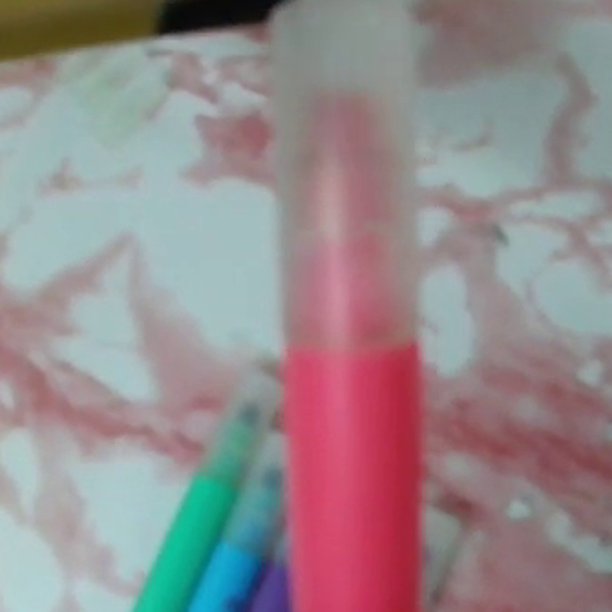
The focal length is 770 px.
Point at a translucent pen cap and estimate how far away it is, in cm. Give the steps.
Position in the image: (338, 44)
Opposite edges: (276, 171), (413, 168)
Apparent size = sqrt((413 - 276)^2 + (171 - 168)^2) = 137 px
True size: about 1.4 cm
Depth = focal length * true size / apparent size = 770 * 1.4 / 137 = 7.9 cm
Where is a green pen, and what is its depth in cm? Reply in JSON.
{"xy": [212, 495], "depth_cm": 21.4}
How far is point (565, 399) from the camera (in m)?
0.22
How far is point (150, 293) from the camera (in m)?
0.26
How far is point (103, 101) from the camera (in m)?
0.30
